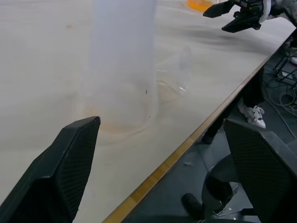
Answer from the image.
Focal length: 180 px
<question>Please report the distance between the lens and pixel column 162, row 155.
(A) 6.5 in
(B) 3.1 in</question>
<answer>(A)</answer>
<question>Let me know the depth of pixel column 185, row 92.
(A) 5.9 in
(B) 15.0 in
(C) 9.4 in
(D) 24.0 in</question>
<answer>(C)</answer>
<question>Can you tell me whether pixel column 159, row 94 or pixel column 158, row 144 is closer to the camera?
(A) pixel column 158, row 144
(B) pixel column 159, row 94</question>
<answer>(A)</answer>
